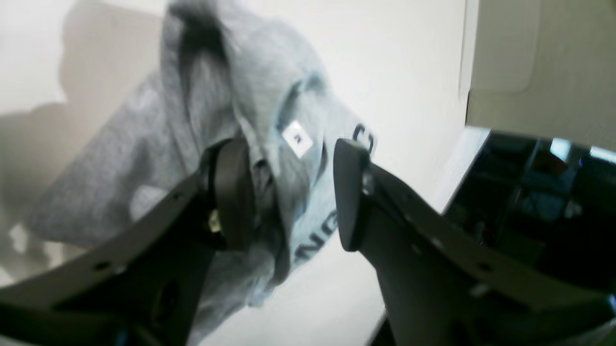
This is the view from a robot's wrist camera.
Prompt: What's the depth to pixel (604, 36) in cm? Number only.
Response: 42.0

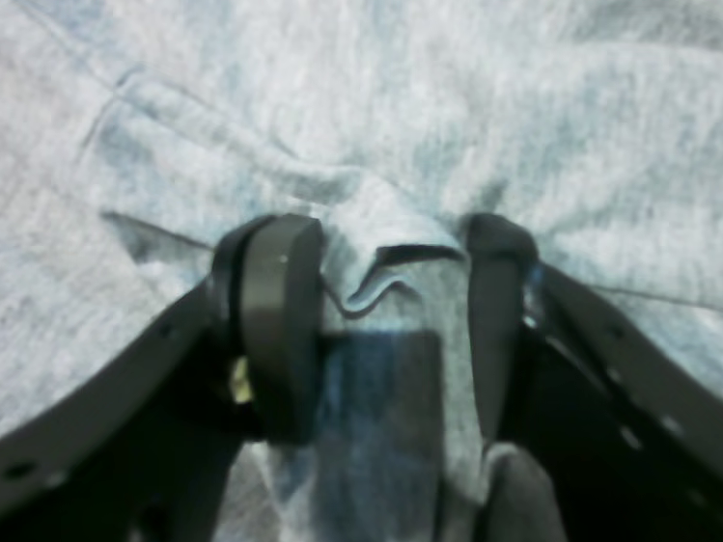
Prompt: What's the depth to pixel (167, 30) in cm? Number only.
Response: 13.1

